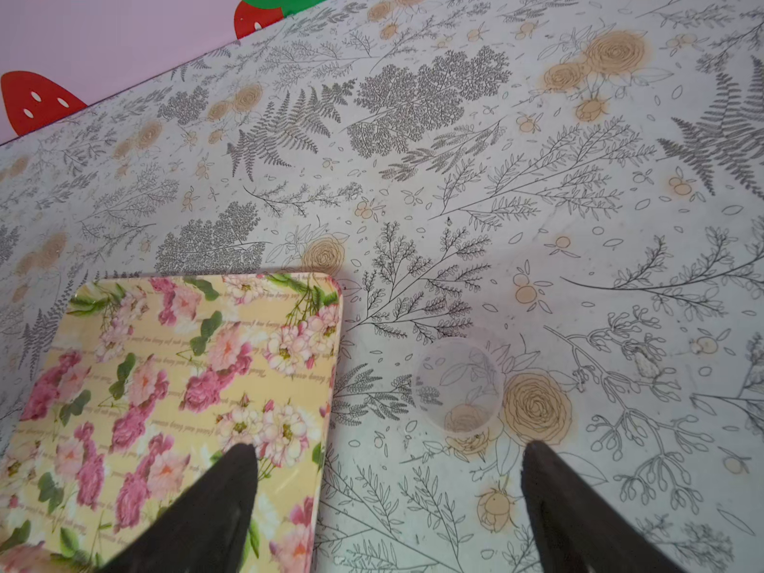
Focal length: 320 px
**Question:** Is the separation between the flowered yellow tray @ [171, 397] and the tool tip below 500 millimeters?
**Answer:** yep

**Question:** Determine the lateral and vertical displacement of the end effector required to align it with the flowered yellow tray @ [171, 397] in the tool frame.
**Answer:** left by 176 millimeters / down by 106 millimeters

